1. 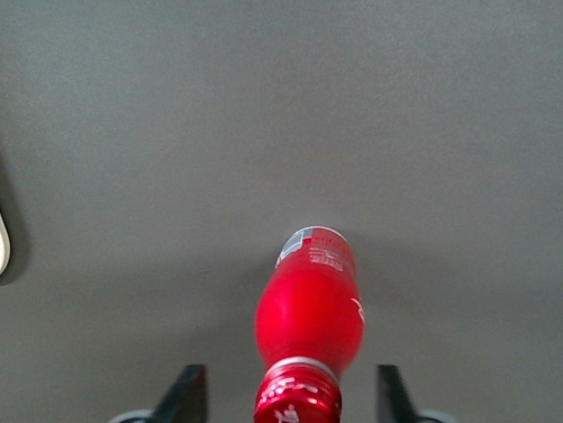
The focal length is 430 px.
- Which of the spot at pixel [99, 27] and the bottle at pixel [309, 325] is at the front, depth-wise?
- the bottle at pixel [309, 325]
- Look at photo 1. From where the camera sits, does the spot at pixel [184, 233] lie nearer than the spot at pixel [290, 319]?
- nope
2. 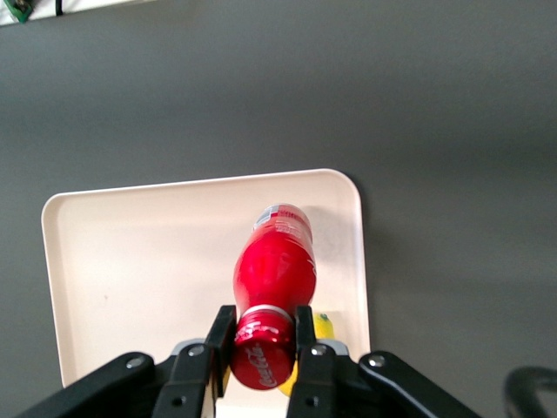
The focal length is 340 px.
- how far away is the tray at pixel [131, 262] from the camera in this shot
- approximately 0.384 metres
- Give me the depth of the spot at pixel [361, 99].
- approximately 0.319 metres
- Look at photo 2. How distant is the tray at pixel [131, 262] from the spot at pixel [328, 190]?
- approximately 0.238 metres
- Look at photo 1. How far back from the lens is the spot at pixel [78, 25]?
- approximately 0.296 metres
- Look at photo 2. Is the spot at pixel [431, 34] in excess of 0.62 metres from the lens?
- nope
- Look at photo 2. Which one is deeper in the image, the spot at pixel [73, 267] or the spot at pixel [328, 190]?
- the spot at pixel [73, 267]
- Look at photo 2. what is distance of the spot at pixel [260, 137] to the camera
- approximately 0.343 metres
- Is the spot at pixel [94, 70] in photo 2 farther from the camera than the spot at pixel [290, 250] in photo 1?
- yep
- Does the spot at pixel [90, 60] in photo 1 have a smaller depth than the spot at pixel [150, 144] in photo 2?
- yep
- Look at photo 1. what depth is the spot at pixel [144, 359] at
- approximately 0.327 metres
